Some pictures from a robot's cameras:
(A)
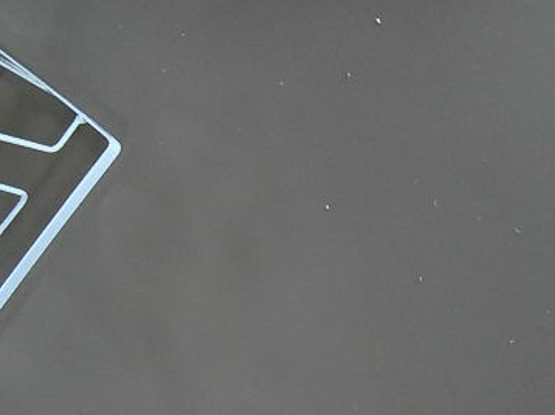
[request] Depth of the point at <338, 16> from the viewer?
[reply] Around 0.422 m
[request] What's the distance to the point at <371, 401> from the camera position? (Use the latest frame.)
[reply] Around 0.392 m
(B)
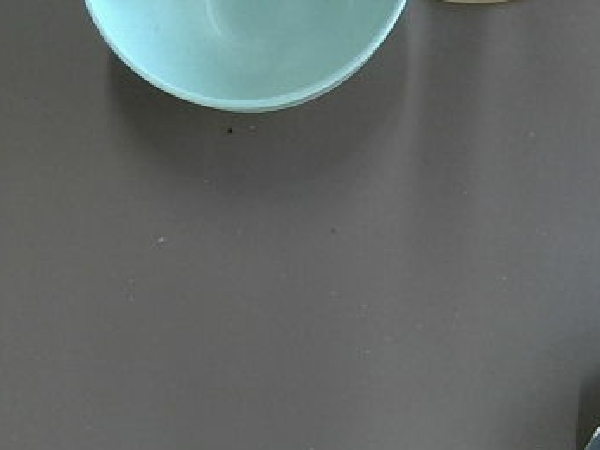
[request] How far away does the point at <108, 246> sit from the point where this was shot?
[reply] Around 0.370 m
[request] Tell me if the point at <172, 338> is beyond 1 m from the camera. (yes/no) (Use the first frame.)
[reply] No
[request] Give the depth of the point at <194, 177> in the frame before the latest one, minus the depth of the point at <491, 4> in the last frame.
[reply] 0.063 m
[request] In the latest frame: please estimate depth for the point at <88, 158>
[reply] Around 0.376 m
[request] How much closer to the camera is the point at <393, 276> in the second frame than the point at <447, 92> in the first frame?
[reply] 0.053 m
